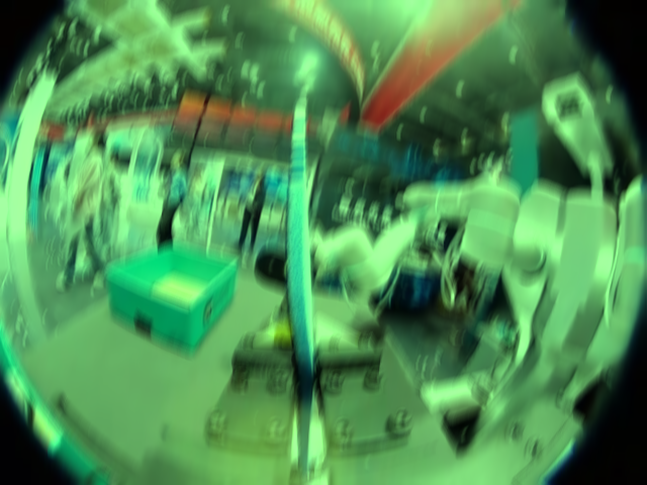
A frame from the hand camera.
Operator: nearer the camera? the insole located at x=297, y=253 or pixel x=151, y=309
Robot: The insole located at x=297, y=253
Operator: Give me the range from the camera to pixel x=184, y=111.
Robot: 4.38 m
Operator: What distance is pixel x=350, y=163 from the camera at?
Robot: 2.47 m
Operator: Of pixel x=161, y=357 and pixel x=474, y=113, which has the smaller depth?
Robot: Pixel x=161, y=357
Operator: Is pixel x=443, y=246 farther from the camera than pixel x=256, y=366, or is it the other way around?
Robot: Pixel x=443, y=246
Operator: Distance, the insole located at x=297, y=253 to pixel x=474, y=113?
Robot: 5.21 m
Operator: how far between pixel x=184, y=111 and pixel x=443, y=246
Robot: 6.89 m
